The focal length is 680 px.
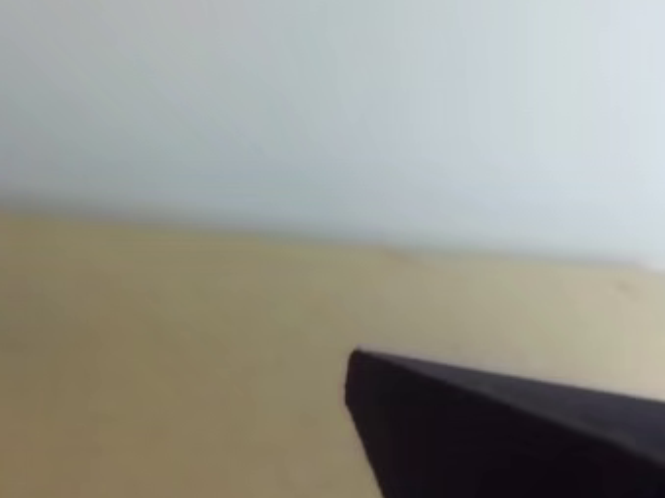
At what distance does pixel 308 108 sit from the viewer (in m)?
0.677

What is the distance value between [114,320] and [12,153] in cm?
26.0

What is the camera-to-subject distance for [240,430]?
1.294 feet

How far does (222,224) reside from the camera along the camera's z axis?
71.6cm

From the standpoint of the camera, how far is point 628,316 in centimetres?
68.7

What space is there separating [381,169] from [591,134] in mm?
301

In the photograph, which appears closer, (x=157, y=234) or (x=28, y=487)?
(x=28, y=487)

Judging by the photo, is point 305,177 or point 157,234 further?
point 305,177

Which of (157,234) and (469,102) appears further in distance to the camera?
(469,102)

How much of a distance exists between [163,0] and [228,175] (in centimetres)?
19.4

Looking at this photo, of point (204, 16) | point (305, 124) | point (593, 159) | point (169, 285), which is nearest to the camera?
point (169, 285)

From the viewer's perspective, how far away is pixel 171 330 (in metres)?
0.455

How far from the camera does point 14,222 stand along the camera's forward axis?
0.508m

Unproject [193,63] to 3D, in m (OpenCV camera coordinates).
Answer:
(-0.127, -0.175, 0.611)

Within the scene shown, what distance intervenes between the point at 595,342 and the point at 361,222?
297mm

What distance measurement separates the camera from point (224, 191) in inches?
27.34

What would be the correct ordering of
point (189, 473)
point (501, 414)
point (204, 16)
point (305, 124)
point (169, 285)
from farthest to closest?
point (305, 124) > point (204, 16) > point (169, 285) > point (189, 473) > point (501, 414)

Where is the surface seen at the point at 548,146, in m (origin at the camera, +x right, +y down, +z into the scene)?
(0.273, -0.120, 0.808)

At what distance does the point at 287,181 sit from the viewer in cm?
71.3

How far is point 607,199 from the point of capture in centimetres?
89.5

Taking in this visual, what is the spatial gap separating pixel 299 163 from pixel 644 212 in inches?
22.08

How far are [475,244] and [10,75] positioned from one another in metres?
0.580

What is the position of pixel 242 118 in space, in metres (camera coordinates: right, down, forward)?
(-0.088, -0.129, 0.658)
